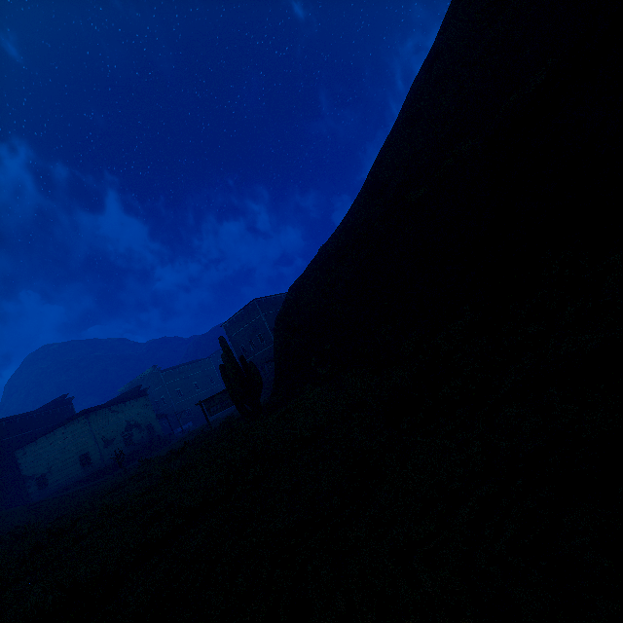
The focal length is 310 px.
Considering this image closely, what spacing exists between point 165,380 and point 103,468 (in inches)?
932

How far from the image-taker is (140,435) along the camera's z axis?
129 ft

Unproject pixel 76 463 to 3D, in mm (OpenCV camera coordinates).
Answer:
(-25541, 16552, 33844)

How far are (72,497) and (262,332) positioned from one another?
2310 centimetres

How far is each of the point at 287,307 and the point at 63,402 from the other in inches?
1871

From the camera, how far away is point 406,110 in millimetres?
13852

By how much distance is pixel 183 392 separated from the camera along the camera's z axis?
189 feet

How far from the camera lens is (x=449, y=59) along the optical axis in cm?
1198

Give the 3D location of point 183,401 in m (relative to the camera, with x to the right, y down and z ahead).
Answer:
(-23.36, 16.43, 56.84)

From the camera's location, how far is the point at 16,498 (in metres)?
34.5

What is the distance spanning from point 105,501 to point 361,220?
564 inches

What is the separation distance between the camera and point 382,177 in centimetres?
1449

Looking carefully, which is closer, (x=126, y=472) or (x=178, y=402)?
(x=126, y=472)

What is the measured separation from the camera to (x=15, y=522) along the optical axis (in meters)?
20.4

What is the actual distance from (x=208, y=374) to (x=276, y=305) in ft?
101

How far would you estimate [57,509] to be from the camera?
66.0ft

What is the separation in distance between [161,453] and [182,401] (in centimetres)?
3309

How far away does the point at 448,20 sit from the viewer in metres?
12.3

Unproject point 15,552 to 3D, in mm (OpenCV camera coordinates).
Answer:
(-10229, 8314, 10750)
